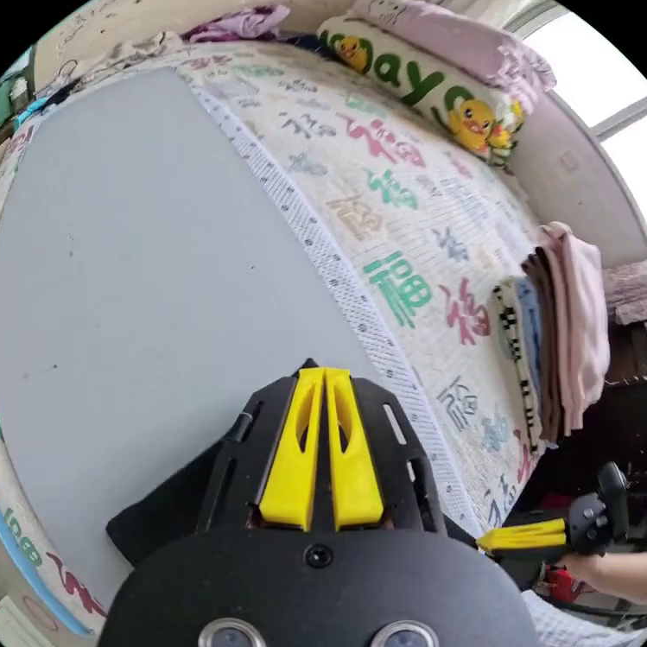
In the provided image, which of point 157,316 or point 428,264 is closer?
point 157,316

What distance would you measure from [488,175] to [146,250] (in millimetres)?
1121

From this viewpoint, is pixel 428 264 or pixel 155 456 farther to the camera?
pixel 428 264

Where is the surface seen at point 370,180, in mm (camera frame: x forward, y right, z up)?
(399, 81, 261)

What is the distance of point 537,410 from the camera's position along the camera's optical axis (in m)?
0.357

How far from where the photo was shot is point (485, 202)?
58.5 centimetres

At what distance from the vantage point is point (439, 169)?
1.762 feet

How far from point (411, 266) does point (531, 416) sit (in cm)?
39.6

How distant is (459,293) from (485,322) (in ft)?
0.244

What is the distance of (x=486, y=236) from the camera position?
0.495 m

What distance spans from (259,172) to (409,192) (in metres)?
0.279

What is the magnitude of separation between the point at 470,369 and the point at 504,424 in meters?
0.136

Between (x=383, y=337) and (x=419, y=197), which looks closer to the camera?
(x=383, y=337)

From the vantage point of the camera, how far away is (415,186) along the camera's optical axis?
448 mm

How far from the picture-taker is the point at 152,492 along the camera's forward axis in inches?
5.86

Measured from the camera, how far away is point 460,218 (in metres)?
0.471

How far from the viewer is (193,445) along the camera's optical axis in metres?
0.182

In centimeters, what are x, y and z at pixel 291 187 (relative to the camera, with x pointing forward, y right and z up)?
(33.0, -4.6, 20.1)

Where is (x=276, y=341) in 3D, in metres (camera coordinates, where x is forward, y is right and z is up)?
(0.243, -0.047, -0.018)

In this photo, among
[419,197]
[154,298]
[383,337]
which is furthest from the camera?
[419,197]

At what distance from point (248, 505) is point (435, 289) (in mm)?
377

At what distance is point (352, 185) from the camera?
37.7cm

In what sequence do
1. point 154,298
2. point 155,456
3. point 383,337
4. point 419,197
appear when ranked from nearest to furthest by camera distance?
point 155,456 → point 154,298 → point 383,337 → point 419,197
